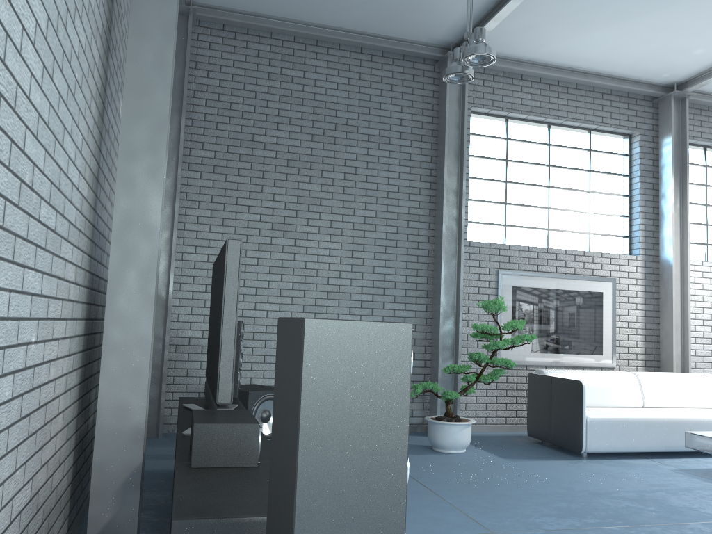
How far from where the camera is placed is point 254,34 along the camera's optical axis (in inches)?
243

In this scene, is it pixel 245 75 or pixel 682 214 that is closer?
pixel 245 75

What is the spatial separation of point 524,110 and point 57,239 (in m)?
5.89

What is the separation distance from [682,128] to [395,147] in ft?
11.5

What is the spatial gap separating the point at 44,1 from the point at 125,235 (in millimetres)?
1184

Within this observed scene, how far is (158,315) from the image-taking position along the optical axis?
5489 mm

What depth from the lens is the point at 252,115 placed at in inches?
240

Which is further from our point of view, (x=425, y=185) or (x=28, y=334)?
(x=425, y=185)

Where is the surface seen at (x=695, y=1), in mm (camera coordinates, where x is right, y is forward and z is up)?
(2973, 5396, 2328)

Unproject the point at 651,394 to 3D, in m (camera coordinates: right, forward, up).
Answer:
(2.93, 6.12, -1.27)

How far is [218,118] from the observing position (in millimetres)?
5995

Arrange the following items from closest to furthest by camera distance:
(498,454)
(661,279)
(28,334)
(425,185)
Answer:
(28,334) < (498,454) < (425,185) < (661,279)

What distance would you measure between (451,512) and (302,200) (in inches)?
138

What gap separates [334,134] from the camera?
6.30 meters

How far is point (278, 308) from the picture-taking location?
5998 millimetres

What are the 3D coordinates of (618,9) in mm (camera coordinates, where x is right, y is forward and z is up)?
(2379, 5589, 2335)

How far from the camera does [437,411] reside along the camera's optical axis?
604 centimetres

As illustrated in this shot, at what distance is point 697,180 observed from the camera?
775 centimetres

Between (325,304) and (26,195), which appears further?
(325,304)

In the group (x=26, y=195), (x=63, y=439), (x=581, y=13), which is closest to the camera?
(x=26, y=195)

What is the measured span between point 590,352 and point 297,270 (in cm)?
342

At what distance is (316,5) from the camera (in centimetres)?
574

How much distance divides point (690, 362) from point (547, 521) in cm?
437
